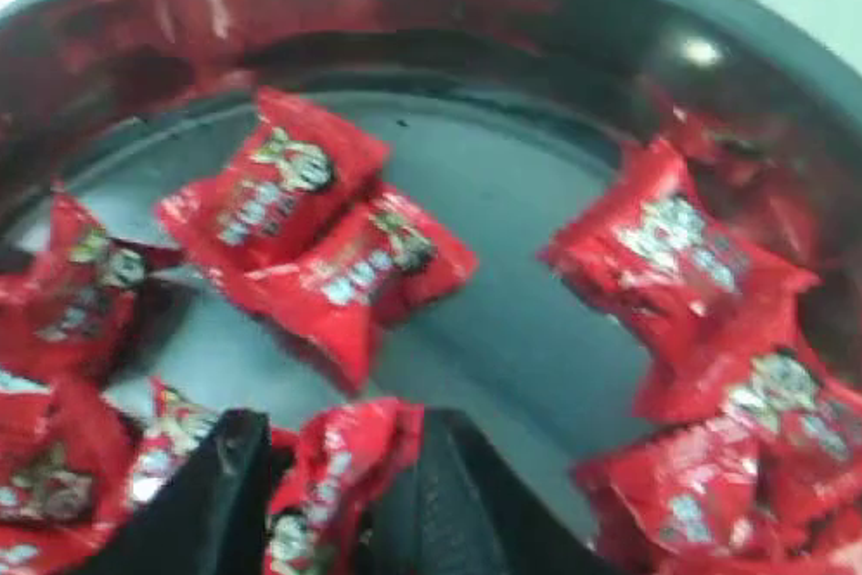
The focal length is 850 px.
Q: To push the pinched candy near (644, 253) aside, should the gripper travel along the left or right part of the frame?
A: right
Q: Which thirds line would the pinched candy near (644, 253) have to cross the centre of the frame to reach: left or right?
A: left
